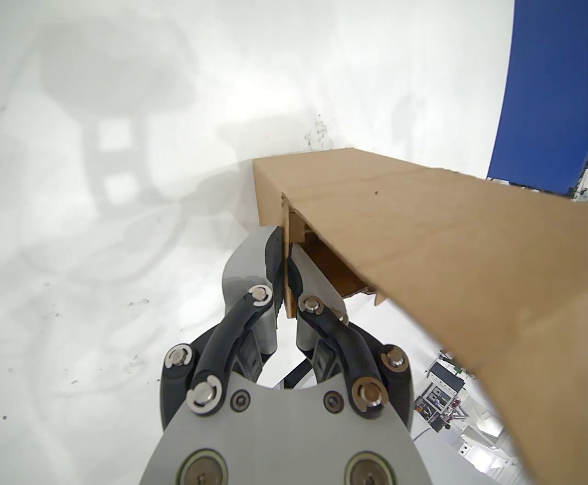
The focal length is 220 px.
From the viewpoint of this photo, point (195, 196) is 5.9 in away.
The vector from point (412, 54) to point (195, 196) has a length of 9.6 in.
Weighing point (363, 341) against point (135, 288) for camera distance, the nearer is point (363, 341).
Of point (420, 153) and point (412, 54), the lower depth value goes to point (412, 54).
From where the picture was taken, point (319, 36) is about 5.8 in away.
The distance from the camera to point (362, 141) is 8.3 in.
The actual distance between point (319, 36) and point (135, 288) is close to 8.7 in.
